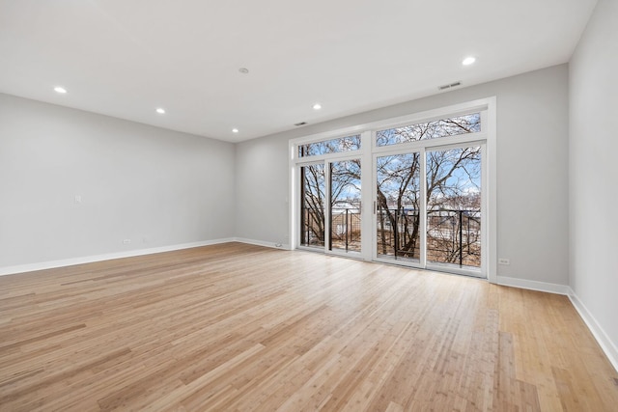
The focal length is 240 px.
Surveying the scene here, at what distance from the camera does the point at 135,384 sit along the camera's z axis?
1.44 m

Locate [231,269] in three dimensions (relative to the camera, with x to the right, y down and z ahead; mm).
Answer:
(-1266, 1038, 3924)

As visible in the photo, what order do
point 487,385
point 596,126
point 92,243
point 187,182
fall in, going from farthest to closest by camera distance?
1. point 187,182
2. point 92,243
3. point 596,126
4. point 487,385

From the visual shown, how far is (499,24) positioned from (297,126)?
3.80 metres

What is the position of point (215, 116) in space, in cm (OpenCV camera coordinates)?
(-183, -176, 473)

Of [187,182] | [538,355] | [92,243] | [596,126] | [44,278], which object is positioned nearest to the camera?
[538,355]

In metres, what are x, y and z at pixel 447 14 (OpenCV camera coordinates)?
(1.24, -1.71, 2.15)

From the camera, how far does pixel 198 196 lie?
241 inches

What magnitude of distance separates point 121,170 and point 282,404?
5406 mm

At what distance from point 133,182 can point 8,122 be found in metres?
1.83

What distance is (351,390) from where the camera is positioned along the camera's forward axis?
4.57ft

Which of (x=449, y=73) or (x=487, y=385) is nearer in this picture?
(x=487, y=385)

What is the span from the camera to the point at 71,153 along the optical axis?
4289mm

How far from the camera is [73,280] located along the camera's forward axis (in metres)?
3.43

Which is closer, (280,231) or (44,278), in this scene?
(44,278)

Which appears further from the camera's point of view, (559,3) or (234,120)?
(234,120)

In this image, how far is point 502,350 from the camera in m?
1.78

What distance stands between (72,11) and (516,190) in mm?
5098

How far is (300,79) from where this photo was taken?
3.32 m

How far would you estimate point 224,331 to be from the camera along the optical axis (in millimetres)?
2051

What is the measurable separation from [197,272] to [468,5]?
4.49 metres

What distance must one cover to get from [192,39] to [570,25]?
367 centimetres

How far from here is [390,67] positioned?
2.99 meters
